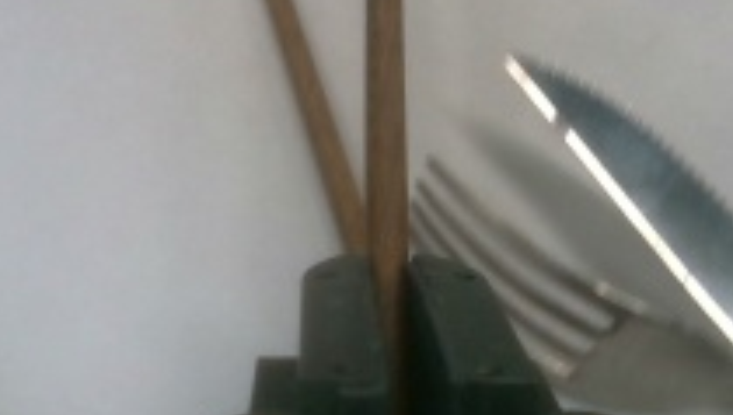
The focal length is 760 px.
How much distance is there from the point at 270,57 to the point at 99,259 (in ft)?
0.184

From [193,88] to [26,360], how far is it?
0.065 meters

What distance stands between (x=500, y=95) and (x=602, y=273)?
4.3 centimetres

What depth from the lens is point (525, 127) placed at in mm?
159

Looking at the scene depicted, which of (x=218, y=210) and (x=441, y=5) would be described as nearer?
(x=218, y=210)

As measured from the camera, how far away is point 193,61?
163mm

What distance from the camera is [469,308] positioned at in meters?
0.089

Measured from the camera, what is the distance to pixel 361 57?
6.50 inches

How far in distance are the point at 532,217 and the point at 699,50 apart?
56 millimetres

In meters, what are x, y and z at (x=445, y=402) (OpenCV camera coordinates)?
(0.008, 0.020, 0.076)

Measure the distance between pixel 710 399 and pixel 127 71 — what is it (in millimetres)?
131

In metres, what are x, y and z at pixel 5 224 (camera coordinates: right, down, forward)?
(-0.071, 0.003, 0.144)

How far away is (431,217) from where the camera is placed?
0.149 meters

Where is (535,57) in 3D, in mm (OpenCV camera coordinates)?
(36, -32, 166)

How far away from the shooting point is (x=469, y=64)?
0.165 metres

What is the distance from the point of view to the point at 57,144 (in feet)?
0.501

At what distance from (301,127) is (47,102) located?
0.054 metres

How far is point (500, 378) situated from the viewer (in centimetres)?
7.4

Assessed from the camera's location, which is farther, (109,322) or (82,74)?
(82,74)

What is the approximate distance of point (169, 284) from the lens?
0.141 metres
